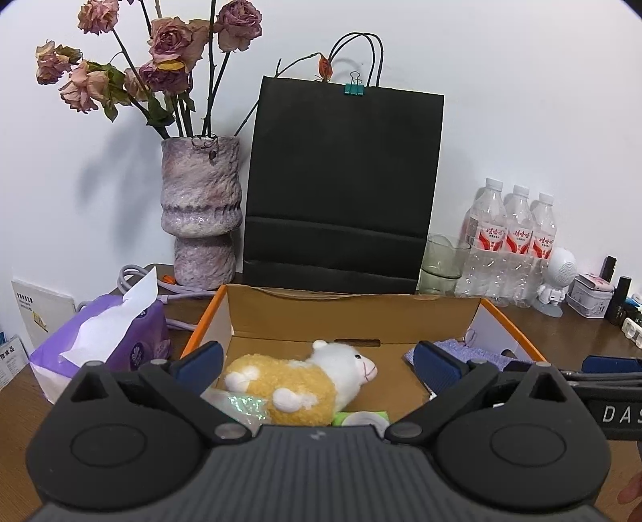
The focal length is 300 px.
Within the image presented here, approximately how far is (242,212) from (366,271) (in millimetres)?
225

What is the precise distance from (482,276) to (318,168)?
1.127 ft

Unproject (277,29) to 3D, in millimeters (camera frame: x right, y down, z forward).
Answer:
(-72, -413, 389)

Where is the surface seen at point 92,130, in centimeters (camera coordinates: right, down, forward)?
(-50.3, -31.0, 46.9)

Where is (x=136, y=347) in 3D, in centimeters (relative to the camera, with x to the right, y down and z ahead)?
(-16.7, 7.1, 23.0)

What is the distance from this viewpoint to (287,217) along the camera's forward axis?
0.402m

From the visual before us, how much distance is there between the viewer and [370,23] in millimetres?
376

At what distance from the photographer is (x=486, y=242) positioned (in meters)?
0.448

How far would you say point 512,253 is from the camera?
1.479 feet

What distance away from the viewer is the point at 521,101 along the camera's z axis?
0.396 metres

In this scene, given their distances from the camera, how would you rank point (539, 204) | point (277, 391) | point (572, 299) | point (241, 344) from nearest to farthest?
point (277, 391) → point (241, 344) → point (539, 204) → point (572, 299)

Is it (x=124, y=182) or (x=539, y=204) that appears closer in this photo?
(x=539, y=204)

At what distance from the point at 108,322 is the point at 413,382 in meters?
0.309

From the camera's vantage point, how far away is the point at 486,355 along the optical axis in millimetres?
303

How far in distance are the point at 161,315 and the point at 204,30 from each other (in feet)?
1.084

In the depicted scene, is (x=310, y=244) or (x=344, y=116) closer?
(x=344, y=116)

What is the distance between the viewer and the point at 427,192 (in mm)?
369

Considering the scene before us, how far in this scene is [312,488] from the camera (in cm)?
4.2

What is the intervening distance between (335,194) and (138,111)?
1.456 ft

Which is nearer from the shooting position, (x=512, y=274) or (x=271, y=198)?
(x=271, y=198)

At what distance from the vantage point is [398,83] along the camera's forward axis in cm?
41.7

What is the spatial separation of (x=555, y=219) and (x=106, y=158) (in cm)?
95.7

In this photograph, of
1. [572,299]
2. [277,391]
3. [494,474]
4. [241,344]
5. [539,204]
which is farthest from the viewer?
[572,299]
